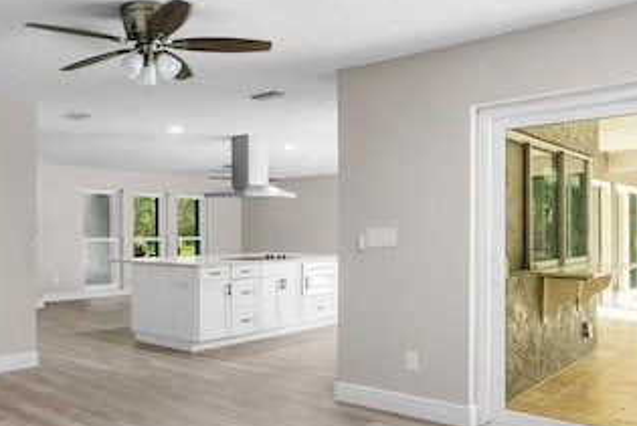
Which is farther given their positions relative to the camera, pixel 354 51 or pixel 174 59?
pixel 354 51

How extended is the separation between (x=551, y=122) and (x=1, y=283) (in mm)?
4369

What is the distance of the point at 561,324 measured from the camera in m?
4.53

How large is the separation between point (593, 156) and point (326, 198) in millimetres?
8220

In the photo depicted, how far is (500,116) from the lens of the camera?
13.4 feet

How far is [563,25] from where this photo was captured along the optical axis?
3723 millimetres

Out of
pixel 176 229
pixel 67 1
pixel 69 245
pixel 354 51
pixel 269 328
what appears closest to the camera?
pixel 67 1

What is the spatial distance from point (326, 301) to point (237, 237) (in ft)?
18.3

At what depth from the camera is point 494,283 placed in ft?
13.4

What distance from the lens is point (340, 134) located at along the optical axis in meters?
4.50

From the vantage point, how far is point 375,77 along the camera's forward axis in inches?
173

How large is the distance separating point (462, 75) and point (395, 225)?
1044mm

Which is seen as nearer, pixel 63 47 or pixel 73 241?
pixel 63 47

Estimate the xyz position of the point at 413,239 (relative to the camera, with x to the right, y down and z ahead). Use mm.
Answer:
(602, 187, 4203)

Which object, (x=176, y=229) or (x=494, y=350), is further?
(x=176, y=229)

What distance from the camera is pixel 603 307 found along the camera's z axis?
13.7ft

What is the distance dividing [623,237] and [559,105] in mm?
851

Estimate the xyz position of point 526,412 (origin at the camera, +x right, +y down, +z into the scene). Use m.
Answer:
(1.25, 1.26, 3.96)

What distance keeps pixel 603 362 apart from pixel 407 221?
1.49 meters

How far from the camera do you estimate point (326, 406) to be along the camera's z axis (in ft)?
13.9

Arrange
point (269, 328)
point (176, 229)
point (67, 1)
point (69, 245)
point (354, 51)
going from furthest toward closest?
point (176, 229) > point (69, 245) > point (269, 328) > point (354, 51) > point (67, 1)

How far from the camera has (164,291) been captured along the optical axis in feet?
20.4

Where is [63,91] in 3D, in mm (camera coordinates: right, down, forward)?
(-2146, -1024, 4733)
